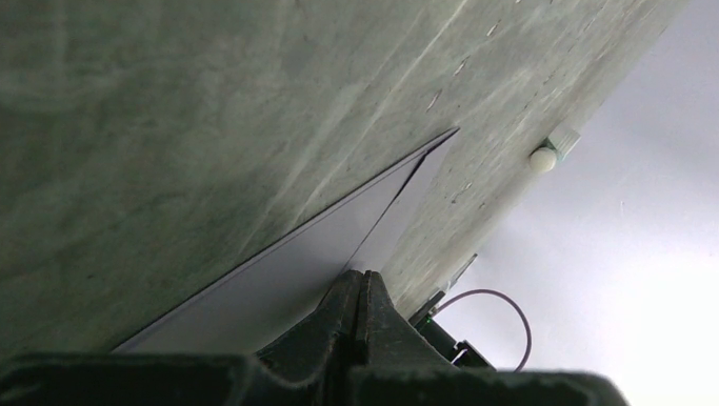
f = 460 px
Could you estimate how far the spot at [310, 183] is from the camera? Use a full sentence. From the lens, the spot at [310, 183] is about 8.1 centimetres away.
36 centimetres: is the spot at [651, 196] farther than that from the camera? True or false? true
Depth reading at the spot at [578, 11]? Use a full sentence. From the viewpoint of this photo, the spot at [578, 11] is 14.9 centimetres away.
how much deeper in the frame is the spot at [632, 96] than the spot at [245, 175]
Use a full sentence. The extra depth of the spot at [632, 96] over the spot at [245, 175] is 66.3 centimetres.
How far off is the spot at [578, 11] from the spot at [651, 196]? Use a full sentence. The real-world distance between the spot at [651, 196] and the spot at [578, 11] is approximately 72.1 centimetres.
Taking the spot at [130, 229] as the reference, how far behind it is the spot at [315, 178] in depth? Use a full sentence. Subtracting the depth of the spot at [130, 229] from that of the spot at [315, 178] gives 2.9 centimetres.
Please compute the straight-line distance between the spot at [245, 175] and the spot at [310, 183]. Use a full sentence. Between the spot at [245, 175] and the spot at [310, 183], the distance is 1.9 centimetres.
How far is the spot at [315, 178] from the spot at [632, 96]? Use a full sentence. The segment joining the spot at [315, 178] and the spot at [632, 96] has a length of 80.7 centimetres.
